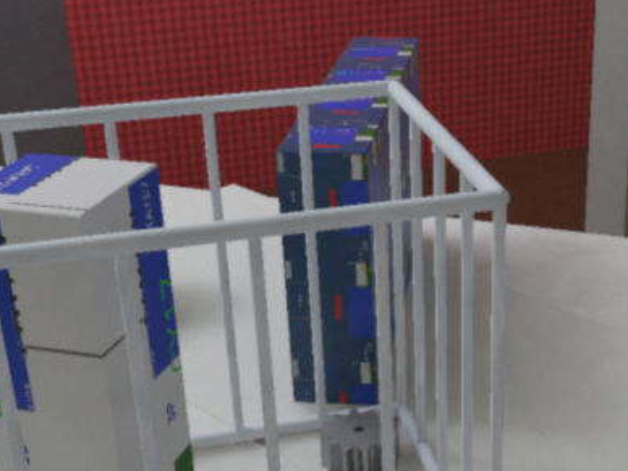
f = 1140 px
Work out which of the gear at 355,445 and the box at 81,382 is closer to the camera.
The box.
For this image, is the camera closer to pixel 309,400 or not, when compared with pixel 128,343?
No.
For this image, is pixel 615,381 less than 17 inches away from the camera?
No.
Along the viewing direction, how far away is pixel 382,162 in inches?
~28.9 inches.
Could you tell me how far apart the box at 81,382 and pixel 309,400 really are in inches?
~10.2 inches.
